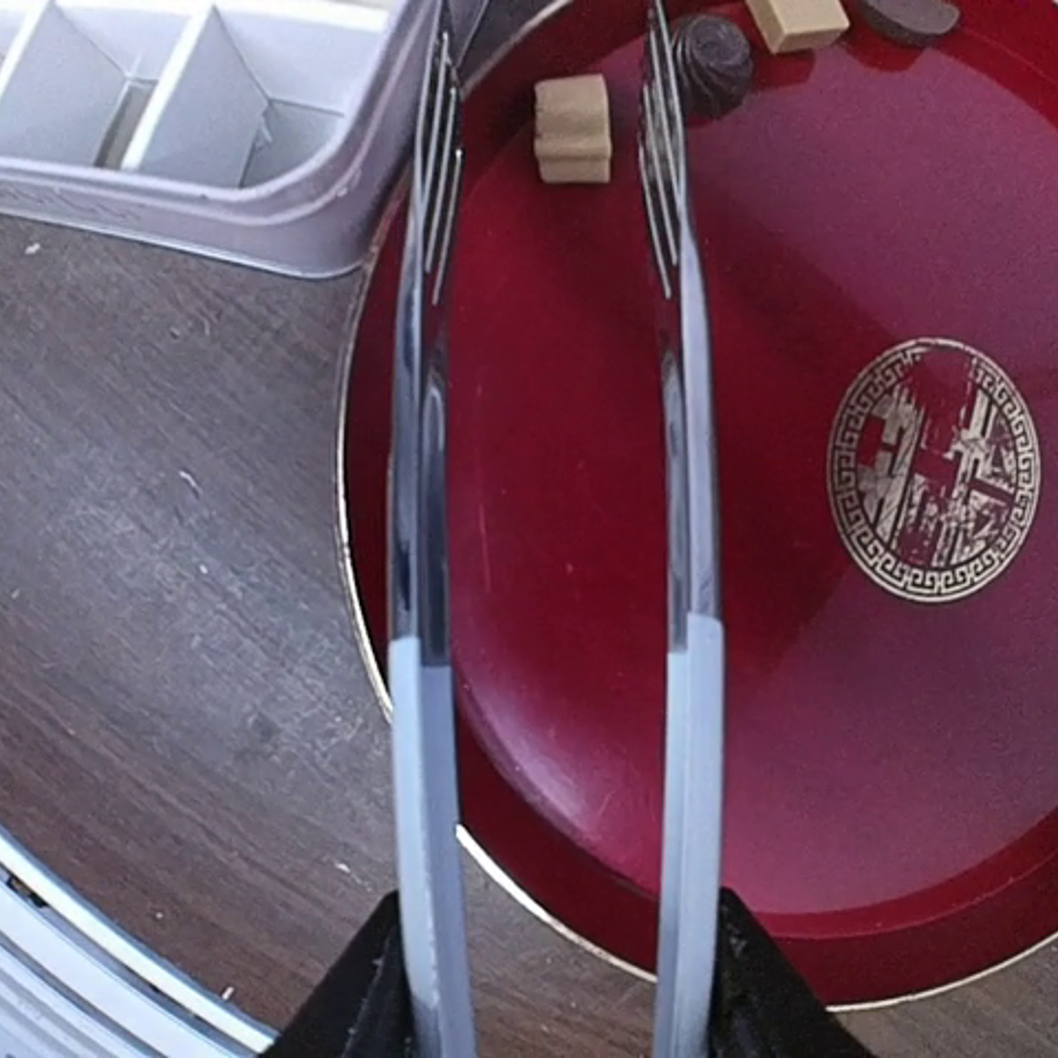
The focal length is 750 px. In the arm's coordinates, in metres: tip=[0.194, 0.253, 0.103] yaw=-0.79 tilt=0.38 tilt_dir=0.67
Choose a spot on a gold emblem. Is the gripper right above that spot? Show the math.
Gold emblem: pixel (931, 452)
Where the gripper would land: (544, 732)
Gap right in the picture ≈ 0.104 m
Gap up in the picture ≈ 0.068 m
Picture right, in the arm's axes = (cos(yaw), sin(yaw)) = (cos(-0.79), sin(-0.79)) = (0.704, -0.710)
Picture up, in the arm's axes = (-sin(yaw), cos(yaw)) = (0.710, 0.704)
Move = gap right × picture right + gap up × picture up = 0.104 × (0.704, -0.710) + 0.068 × (0.710, 0.704) = (0.121, -0.026) m
New position = tip + move = (0.194, 0.253) + (0.121, -0.026) = (0.315, 0.227) m
Length of the move = √(0.121² + (-0.026)²) = 0.124 m
Lined up (within 0.02 m)? 0.124 ≥ 0.02, so no
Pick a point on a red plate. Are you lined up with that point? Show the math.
Red plate: pixel (975, 726)
Where the gripper would land: (544, 732)
Gap right in the picture ≈ 0.124 m
Gap up in the picture ≈ -0.010 m
Picture right, in the arm's axes = (cos(yaw), sin(yaw)) = (cos(-0.79), sin(-0.79)) = (0.704, -0.710)
Picture up, in the arm's axes = (-sin(yaw), cos(yaw)) = (0.710, 0.704)
Move = gap right × picture right + gap up × picture up = 0.124 × (0.704, -0.710) + (-0.010) × (0.710, 0.704) = (0.080, -0.095) m
New position = tip + move = (0.194, 0.253) + (0.080, -0.095) = (0.274, 0.158) m
Length of the move = √(0.080² + (-0.095)²) = 0.124 m
Lined up (within 0.02 m)? 0.124 ≥ 0.02, so no
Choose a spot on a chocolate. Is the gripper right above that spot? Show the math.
Chocolate: pixel (710, 45)
Where the gripper would land: (544, 732)
Gap right in the picture ≈ 0.043 m
Gap up in the picture ≈ 0.167 m
Picture right, in the arm's axes = (cos(yaw), sin(yaw)) = (cos(-0.79), sin(-0.79)) = (0.704, -0.710)
Picture up, in the arm's axes = (-sin(yaw), cos(yaw)) = (0.710, 0.704)
Move = gap right × picture right + gap up × picture up = 0.043 × (0.704, -0.710) + 0.167 × (0.710, 0.704) = (0.149, 0.087) m
New position = tip + move = (0.194, 0.253) + (0.149, 0.087) = (0.343, 0.340) m
Length of the move = √(0.149² + 0.087²) = 0.173 m
Lined up (within 0.02 m)? 0.173 ≥ 0.02, so no
